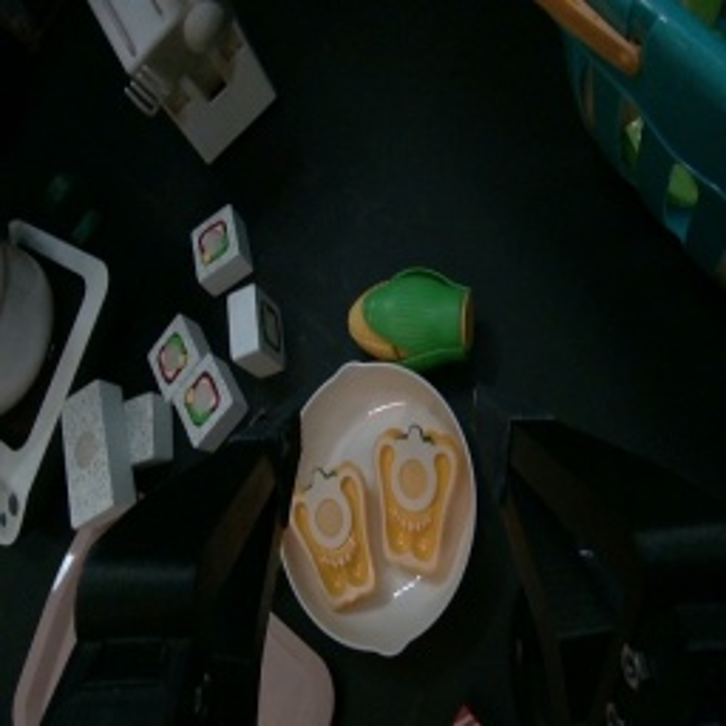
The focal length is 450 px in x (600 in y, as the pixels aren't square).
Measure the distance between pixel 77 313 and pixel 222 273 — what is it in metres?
0.13

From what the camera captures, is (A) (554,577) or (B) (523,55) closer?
(A) (554,577)

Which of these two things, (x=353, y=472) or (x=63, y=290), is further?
(x=63, y=290)

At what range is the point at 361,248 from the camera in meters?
0.32

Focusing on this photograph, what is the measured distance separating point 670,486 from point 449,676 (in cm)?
18.7

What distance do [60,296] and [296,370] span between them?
22.0 centimetres

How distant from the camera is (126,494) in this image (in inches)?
12.10

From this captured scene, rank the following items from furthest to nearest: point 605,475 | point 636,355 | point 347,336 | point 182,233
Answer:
point 182,233, point 347,336, point 636,355, point 605,475

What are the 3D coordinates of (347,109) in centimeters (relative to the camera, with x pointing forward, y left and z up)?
(35.6, 1.4, 15.1)

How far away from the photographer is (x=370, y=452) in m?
0.27

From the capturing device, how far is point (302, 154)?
36.0cm

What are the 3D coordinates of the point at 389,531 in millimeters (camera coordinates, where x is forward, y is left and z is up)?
(241, -13, -69)

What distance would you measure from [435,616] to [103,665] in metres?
0.18

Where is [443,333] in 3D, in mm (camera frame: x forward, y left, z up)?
(254, -45, 12)

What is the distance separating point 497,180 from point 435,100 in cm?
7.4

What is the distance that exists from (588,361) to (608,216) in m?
0.07

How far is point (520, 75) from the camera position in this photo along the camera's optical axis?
31.1 cm

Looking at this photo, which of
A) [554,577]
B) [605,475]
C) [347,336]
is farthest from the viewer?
[347,336]

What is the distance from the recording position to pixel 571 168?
281 millimetres

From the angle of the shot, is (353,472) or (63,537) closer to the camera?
(353,472)

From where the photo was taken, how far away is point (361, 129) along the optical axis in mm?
346

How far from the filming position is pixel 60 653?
12.71 inches

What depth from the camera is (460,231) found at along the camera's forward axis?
295mm
